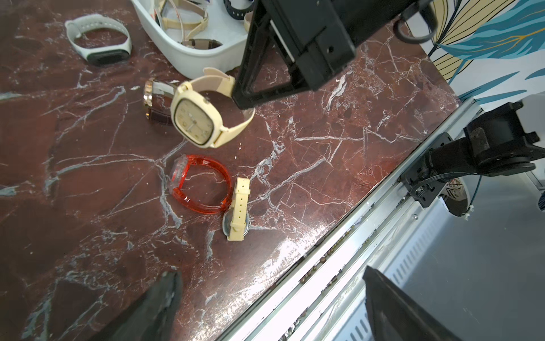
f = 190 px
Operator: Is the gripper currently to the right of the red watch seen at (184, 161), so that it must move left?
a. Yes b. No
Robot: a
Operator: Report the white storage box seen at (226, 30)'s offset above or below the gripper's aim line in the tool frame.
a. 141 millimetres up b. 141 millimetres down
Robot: a
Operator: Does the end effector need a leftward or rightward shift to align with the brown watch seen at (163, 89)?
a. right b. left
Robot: b
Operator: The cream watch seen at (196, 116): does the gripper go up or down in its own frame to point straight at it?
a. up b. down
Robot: a
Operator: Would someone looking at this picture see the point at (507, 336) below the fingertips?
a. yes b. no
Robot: a
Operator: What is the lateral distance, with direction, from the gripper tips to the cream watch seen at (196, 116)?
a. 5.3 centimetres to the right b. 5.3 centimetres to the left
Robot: b
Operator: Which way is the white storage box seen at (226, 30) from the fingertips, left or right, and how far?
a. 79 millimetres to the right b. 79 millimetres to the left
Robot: b
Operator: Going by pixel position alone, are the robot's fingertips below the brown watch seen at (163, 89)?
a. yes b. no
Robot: a
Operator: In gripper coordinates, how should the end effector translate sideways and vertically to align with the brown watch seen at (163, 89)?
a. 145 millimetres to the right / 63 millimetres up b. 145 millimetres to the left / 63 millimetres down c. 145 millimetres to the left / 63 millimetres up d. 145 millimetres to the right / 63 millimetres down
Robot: c
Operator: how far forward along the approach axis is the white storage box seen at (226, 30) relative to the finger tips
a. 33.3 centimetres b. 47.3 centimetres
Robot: a
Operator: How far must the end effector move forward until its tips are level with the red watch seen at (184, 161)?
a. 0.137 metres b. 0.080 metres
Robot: a
